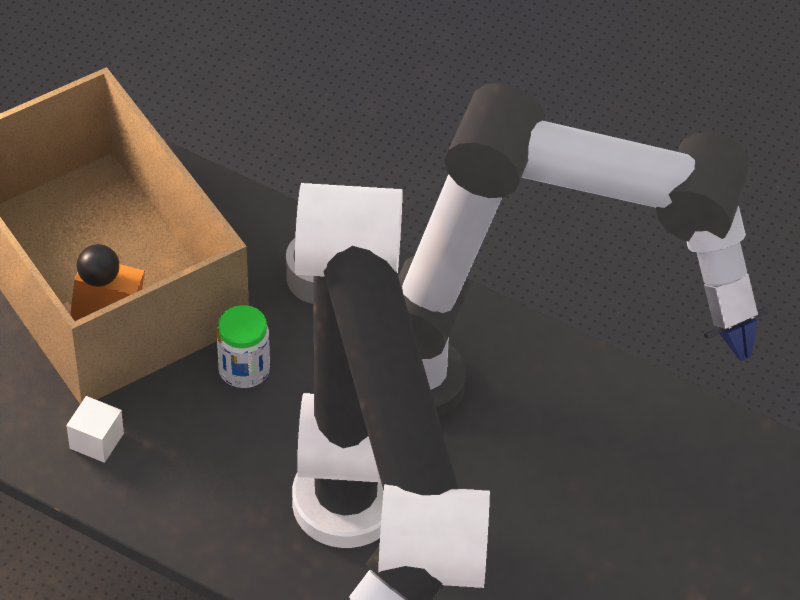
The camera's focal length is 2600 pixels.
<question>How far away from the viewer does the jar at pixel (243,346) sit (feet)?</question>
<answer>11.2 feet</answer>
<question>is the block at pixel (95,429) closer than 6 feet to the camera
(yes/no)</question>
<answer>no</answer>
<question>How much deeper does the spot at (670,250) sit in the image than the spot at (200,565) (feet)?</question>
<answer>4.0 feet</answer>
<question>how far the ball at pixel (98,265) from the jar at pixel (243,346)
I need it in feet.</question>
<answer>0.7 feet</answer>
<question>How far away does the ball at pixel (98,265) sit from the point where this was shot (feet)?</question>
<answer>11.2 feet</answer>
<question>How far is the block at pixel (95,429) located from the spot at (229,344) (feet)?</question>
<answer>0.7 feet</answer>
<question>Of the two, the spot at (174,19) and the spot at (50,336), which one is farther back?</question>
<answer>the spot at (174,19)</answer>
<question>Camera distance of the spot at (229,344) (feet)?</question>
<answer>11.2 feet</answer>
